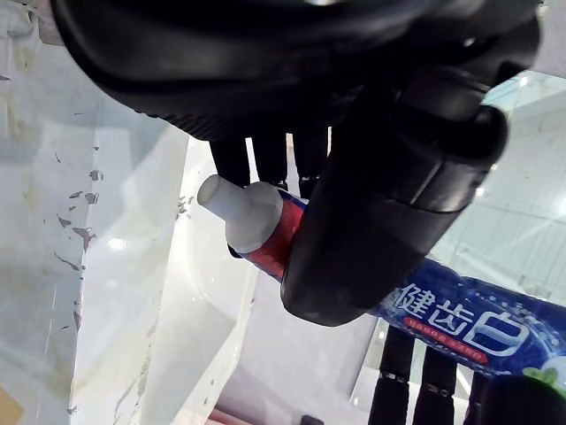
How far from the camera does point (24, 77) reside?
13.3 centimetres

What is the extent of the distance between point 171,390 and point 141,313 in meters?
0.246

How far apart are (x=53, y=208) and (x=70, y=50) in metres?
0.131

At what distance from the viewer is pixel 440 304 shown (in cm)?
9.2

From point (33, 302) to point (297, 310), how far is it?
171mm

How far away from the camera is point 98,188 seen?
0.143 m

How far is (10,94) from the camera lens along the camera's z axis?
135mm

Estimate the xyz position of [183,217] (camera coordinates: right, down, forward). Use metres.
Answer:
(-0.215, -0.012, 0.507)

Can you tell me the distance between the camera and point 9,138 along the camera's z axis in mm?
139

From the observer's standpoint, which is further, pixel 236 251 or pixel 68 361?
pixel 68 361

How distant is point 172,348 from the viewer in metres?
0.434

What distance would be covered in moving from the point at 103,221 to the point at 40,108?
64 millimetres

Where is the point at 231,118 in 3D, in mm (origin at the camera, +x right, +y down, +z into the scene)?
(-16, -26, 64)

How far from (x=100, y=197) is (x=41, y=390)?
0.132 meters

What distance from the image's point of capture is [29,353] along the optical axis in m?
0.160

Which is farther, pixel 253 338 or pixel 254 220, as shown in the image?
pixel 253 338

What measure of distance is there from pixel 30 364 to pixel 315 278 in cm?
20.5

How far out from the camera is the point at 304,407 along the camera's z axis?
2.330ft

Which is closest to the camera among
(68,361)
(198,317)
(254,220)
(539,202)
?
(254,220)

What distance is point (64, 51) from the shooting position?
0.129 meters

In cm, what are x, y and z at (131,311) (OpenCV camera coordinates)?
(-11.9, 6.3, 19.2)

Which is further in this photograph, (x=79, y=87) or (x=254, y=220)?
(x=79, y=87)

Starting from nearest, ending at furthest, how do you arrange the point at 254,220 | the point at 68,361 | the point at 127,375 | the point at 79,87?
the point at 254,220, the point at 79,87, the point at 68,361, the point at 127,375
